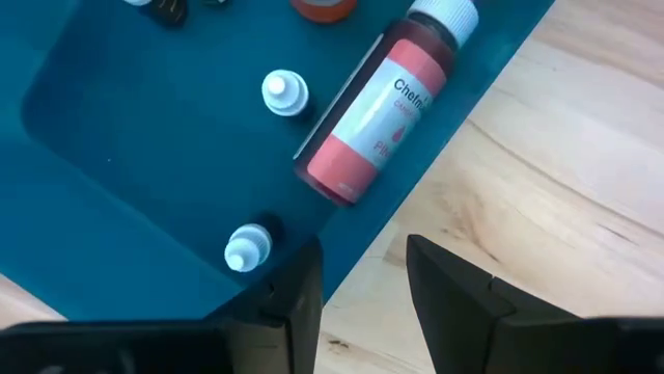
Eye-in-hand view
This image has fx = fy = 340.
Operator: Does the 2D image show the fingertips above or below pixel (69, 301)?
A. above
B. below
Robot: A.
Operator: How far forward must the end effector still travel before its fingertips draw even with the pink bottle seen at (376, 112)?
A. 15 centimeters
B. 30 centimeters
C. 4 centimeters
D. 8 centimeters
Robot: C.
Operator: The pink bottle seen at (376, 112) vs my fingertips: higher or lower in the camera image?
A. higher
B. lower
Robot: A.
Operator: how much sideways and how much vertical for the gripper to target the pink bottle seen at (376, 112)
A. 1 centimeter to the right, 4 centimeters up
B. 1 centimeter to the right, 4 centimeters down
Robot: A.
